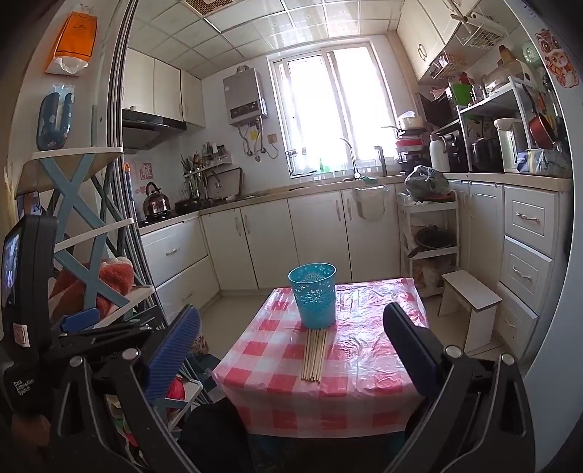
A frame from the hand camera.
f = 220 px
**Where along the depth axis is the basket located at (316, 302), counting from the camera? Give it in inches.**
The basket located at (316, 302) sits about 22.5in away.

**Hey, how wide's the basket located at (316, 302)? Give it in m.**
0.110m

